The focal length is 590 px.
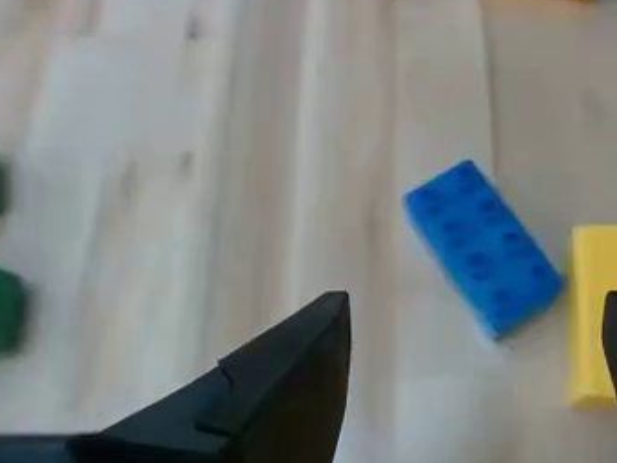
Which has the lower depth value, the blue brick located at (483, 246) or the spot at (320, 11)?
blue brick located at (483, 246)

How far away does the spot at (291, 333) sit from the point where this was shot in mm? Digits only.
89

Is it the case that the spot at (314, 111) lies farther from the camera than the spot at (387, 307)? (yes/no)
Yes.

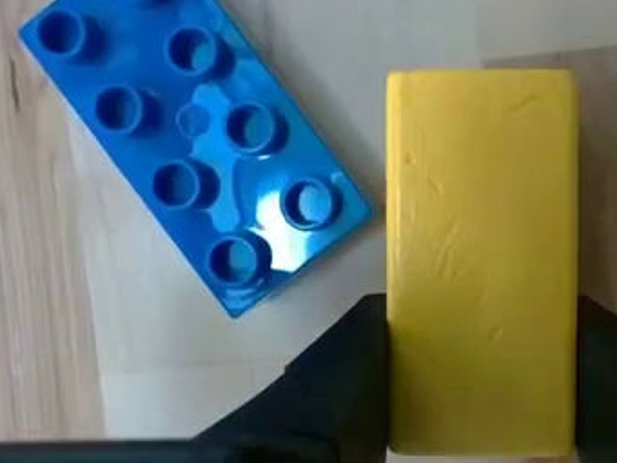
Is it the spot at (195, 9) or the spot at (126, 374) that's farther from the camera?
spot at (126, 374)

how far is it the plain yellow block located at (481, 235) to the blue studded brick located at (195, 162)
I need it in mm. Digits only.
50

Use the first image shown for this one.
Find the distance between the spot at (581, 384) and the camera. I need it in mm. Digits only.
189

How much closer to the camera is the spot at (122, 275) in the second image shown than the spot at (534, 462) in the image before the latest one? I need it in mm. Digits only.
70

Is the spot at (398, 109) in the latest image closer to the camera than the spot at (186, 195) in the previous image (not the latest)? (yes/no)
Yes.

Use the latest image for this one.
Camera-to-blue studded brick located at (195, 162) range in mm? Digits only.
104

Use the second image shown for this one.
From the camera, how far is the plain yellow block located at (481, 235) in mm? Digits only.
84

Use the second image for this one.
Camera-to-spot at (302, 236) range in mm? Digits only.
104

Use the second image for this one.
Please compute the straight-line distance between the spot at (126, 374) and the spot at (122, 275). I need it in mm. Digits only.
21

